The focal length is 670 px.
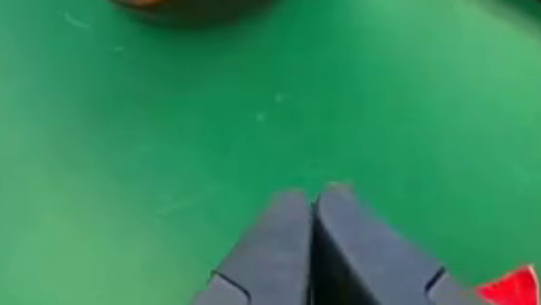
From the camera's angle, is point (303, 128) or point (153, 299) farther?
point (303, 128)

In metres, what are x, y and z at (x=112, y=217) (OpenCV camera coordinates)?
(-0.076, 0.031, 0.321)

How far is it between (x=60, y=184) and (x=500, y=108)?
0.21 m

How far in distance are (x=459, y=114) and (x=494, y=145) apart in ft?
0.07

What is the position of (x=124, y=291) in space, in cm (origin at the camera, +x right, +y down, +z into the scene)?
(-6.6, 6.2, 30.4)

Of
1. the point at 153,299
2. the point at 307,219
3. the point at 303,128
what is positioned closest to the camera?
the point at 307,219

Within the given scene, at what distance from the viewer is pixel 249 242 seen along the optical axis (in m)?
0.08

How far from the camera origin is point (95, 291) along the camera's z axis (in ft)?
1.01

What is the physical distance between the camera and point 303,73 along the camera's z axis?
33.7cm

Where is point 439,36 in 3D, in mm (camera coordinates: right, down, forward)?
(84, -58, 333)

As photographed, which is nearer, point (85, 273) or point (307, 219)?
point (307, 219)

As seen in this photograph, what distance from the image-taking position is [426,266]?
7.8 cm

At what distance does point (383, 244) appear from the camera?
0.08 m

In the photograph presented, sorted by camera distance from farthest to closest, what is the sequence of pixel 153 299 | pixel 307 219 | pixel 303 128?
pixel 303 128 > pixel 153 299 > pixel 307 219

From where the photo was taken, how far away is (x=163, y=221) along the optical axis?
31.6cm

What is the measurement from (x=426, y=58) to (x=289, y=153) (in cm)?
8.3

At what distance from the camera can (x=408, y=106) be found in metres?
0.32

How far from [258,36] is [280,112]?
4.8 cm

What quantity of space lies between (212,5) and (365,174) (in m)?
0.11

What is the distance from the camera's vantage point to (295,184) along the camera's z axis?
1.029 feet

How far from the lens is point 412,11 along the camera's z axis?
34.2 centimetres

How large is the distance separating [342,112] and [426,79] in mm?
44
